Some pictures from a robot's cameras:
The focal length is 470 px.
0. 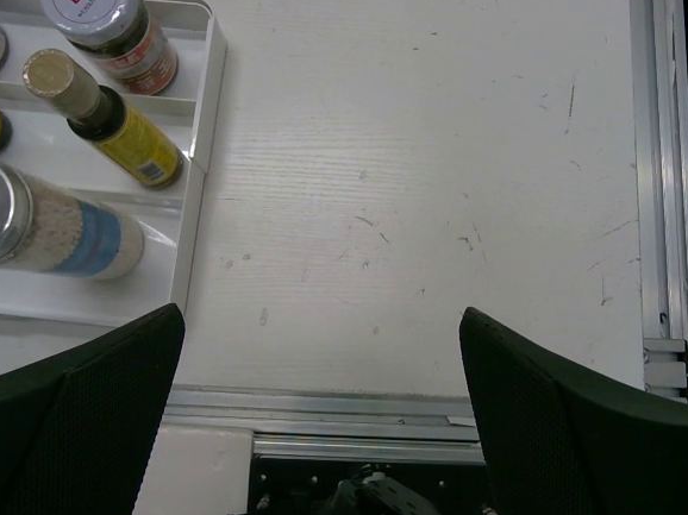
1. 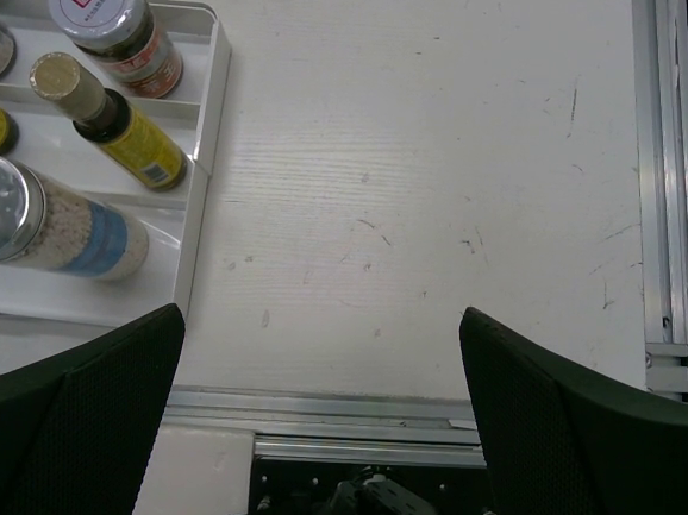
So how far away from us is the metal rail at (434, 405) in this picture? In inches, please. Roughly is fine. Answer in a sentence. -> Its depth is about 15 inches.
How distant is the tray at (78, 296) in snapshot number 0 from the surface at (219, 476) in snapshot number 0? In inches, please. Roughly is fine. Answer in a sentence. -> It comes to 7 inches.
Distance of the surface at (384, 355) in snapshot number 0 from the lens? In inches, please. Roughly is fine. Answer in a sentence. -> It's roughly 15 inches from the lens.
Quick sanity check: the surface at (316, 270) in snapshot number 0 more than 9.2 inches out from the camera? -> yes
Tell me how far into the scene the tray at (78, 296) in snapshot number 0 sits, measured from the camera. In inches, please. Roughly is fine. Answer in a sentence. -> The depth is 15 inches.
